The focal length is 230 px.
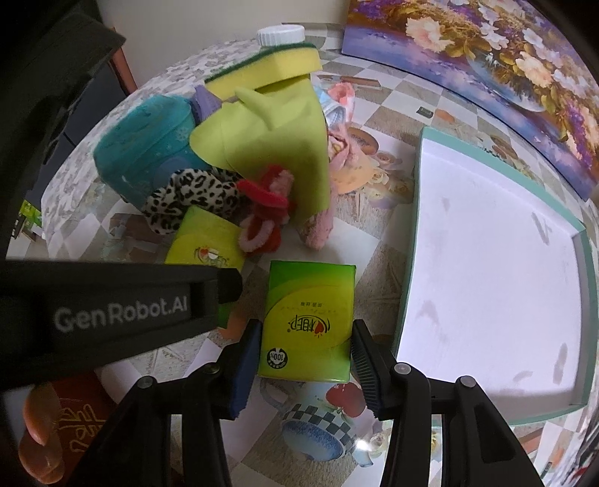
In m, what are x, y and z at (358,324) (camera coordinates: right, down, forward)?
(0.027, 0.030, 0.109)

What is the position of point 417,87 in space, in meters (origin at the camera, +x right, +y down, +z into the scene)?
(0.177, -0.275, 0.247)

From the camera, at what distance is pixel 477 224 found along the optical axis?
156mm

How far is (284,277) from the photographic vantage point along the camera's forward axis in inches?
4.72

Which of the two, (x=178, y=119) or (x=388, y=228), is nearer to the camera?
(x=178, y=119)

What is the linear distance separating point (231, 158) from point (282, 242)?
7.0 cm

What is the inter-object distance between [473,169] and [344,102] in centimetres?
14.5

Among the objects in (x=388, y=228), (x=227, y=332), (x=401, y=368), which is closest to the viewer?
(x=401, y=368)

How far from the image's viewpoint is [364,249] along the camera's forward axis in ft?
0.51

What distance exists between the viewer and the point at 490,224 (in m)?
0.15

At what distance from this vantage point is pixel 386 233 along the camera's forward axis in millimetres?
160

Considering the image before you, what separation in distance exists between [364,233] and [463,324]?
0.327 feet

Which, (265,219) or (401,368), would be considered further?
(265,219)

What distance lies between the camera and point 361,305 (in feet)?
0.47

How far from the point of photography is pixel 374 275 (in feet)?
0.49

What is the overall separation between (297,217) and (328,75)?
28.4cm

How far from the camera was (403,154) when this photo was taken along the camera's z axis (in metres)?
0.19

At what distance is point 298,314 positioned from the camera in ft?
0.37

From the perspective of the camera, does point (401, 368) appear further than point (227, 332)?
No

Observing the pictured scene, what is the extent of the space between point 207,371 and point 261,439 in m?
0.09

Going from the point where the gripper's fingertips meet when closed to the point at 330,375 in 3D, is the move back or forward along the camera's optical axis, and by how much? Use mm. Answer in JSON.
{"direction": "back", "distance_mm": 25}

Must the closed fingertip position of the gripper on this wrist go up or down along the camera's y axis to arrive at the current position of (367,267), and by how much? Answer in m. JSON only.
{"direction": "up", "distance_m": 0.034}

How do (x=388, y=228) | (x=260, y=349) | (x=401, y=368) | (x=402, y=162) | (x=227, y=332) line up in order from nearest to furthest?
(x=401, y=368) → (x=260, y=349) → (x=227, y=332) → (x=388, y=228) → (x=402, y=162)

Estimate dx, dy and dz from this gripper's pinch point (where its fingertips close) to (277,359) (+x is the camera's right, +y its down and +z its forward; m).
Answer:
(-0.014, 0.011, -0.023)

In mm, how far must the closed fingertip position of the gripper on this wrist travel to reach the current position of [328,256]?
52

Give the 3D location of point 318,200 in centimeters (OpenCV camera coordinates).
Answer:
(0.8, -3.6, 12.8)

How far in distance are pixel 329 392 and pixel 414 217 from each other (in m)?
0.12
